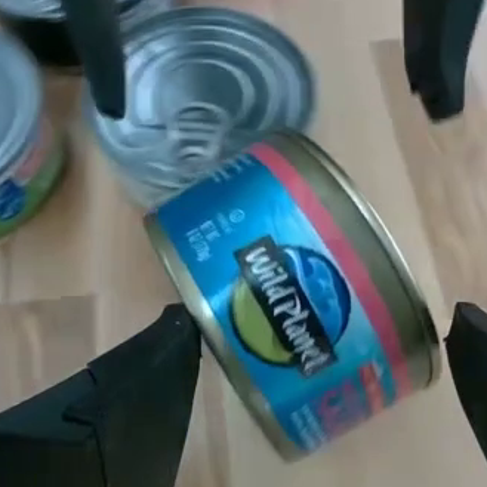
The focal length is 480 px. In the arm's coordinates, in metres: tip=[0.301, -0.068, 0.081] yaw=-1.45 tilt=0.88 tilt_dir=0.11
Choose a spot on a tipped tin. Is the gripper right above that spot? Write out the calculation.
Tipped tin: pixel (296, 296)
Going straight down, the gripper lands at: (322, 331)
Gap right in the image ~ -0.006 m
Gap up in the image ~ 0.003 m
Image right, in the arm's axes = (cos(yaw), sin(yaw)) = (cos(-1.45), sin(-1.45)) = (0.121, -0.993)
Image up, in the arm's axes = (-sin(yaw), cos(yaw)) = (0.993, 0.121)
Move = gap right * image right + gap up * image up = -0.006 * (0.121, -0.993) + 0.003 * (0.993, 0.121) = (0.002, 0.006) m
Target = tip + move = (0.301, -0.068) + (0.002, 0.006) = (0.303, -0.062) m
Distance to move = sqrt(0.002**2 + 0.006**2) = 0.006 m
Lined up (within 0.02 m)? 0.006 < 0.02, so yes
